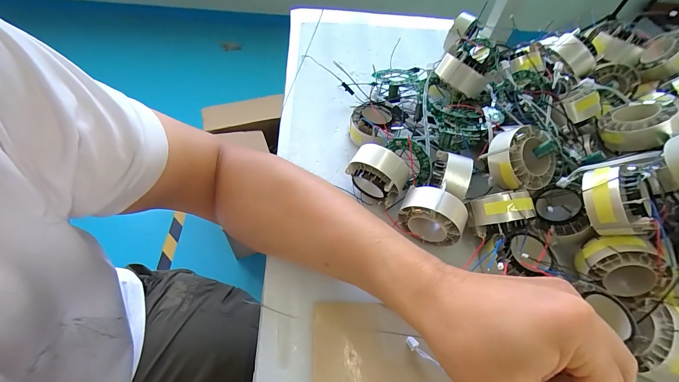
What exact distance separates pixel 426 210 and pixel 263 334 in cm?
19.2

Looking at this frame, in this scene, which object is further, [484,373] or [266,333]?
[266,333]

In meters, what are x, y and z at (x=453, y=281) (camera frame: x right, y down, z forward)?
(0.072, 0.056, 0.187)

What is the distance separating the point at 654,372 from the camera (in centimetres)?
24.4

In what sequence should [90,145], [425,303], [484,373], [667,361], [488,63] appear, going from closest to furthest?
[484,373]
[425,303]
[90,145]
[667,361]
[488,63]

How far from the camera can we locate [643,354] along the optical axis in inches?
9.98

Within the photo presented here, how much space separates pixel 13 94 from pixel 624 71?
64.8cm

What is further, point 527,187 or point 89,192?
point 527,187

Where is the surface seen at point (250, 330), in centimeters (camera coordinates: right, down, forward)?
(-12.8, 20.2, 43.2)

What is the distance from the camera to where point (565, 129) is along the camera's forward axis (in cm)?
36.9

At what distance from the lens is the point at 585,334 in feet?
0.483

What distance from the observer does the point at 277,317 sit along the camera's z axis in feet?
0.922

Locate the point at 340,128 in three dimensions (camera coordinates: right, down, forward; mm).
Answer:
(2, -90, 433)

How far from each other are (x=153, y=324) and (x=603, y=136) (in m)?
0.617

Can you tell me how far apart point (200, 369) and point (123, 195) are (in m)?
0.271

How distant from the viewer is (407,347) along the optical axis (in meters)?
0.271

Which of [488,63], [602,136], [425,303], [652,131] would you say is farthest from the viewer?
[488,63]

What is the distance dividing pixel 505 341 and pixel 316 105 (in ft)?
1.304

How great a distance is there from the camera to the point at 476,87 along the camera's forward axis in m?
0.390

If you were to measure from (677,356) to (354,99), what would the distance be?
42.8 cm

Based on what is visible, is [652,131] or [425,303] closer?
[425,303]

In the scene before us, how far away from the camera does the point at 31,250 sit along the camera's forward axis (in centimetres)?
20.2

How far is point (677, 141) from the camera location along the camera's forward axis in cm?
27.6
